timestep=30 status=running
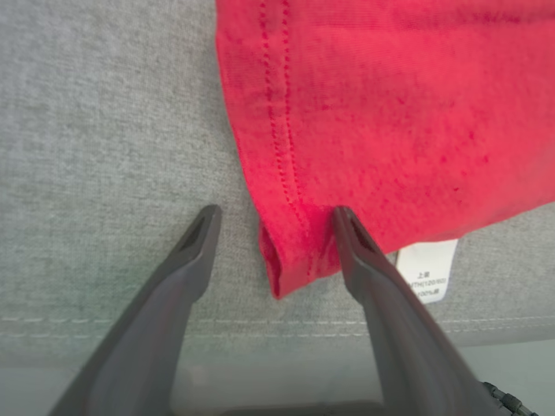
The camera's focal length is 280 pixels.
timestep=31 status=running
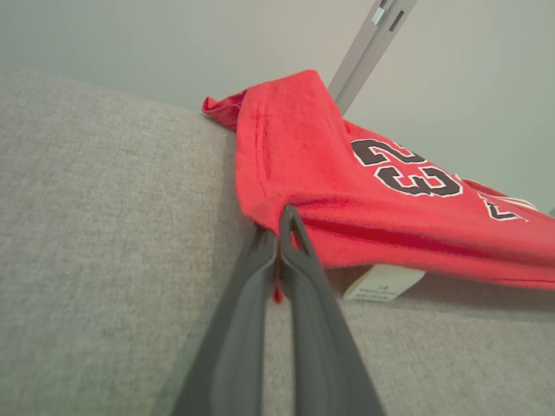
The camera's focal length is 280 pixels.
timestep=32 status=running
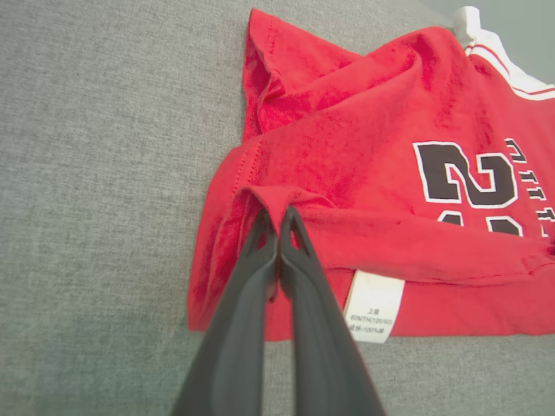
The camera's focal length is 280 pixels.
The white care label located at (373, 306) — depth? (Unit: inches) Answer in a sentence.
The distance between the lens and the white care label located at (373, 306) is 5.6 inches.

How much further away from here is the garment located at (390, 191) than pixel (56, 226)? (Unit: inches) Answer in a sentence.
Relative to pixel (56, 226), the garment located at (390, 191) is further back by 2.5 inches.

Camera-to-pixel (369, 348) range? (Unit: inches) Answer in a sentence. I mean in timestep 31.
In camera coordinates, pixel (369, 348) has a depth of 4.7 inches.

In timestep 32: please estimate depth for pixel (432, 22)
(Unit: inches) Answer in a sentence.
The estimated depth of pixel (432, 22) from the camera is 9.8 inches.

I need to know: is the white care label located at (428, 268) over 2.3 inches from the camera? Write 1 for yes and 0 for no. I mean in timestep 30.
1

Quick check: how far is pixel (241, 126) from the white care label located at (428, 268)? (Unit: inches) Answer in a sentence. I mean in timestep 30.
The estimated distance from the white care label located at (428, 268) to pixel (241, 126) is 3.7 inches.

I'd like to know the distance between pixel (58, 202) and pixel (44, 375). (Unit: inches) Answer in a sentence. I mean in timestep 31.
Between pixel (58, 202) and pixel (44, 375), the distance is 2.4 inches.

